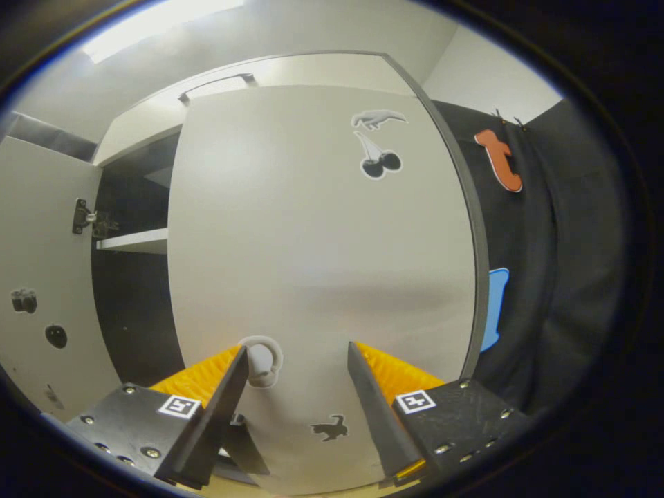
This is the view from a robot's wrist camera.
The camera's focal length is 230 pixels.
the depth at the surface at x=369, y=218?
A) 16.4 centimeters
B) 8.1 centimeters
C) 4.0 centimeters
A
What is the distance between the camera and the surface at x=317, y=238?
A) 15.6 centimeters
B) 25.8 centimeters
A
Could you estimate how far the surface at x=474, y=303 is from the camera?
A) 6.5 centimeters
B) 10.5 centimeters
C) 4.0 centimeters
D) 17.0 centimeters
D
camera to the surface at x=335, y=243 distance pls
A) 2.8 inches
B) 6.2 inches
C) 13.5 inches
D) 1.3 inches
B
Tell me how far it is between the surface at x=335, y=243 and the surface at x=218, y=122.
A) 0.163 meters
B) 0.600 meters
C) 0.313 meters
A
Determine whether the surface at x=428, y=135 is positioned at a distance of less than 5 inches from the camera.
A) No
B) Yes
A
